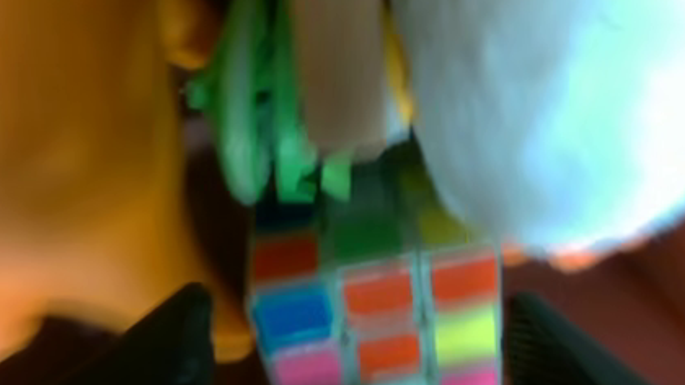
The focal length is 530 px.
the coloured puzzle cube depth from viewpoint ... 11 centimetres
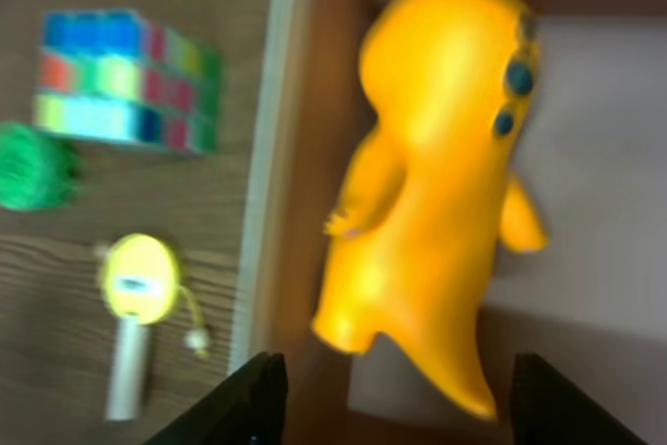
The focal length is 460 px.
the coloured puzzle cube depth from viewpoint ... 20 centimetres
